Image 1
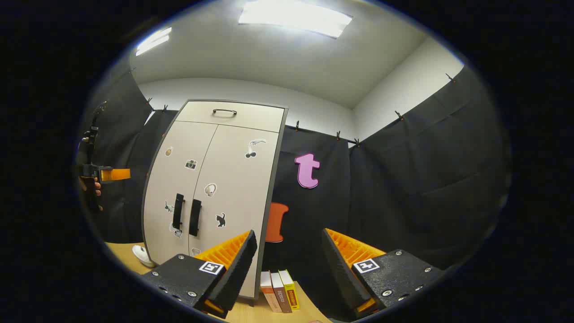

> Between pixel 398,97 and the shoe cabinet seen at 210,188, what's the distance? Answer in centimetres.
227 cm.
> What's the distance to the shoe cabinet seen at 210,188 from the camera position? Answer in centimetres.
45 cm.
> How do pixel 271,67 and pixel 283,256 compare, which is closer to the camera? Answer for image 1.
Pixel 283,256.
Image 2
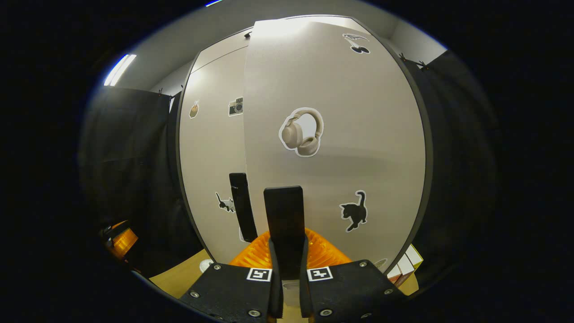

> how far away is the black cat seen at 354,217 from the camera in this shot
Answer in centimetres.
15 cm.
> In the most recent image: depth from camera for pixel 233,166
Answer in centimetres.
25 cm.
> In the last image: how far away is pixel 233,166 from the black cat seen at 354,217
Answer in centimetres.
21 cm.
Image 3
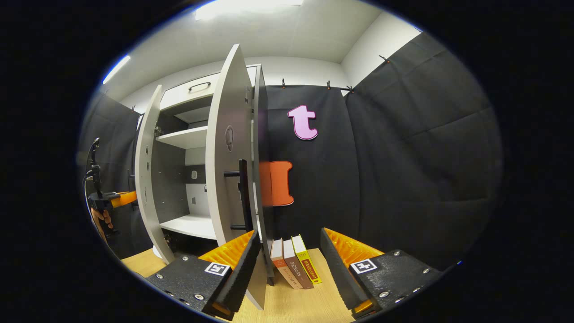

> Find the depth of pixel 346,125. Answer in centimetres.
100 cm.
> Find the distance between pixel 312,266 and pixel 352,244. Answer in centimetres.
44 cm.
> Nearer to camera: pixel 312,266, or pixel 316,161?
Pixel 312,266.
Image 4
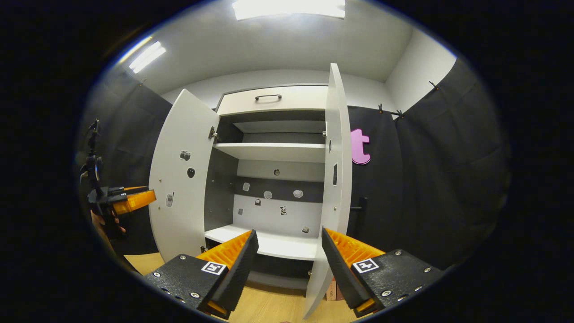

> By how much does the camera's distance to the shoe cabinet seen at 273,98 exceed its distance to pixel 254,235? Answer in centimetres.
41 cm.
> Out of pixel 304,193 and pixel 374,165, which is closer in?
Pixel 304,193.
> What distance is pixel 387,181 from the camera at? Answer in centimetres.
84 cm.
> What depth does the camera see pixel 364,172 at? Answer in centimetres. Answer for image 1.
103 cm.
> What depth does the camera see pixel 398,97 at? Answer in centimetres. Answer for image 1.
129 cm.
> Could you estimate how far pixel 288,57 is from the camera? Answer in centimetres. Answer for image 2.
13 cm.
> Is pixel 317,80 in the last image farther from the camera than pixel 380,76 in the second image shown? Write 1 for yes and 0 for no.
1
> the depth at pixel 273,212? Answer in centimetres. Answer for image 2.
12 cm.
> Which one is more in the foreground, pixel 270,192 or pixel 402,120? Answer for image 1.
Pixel 270,192.
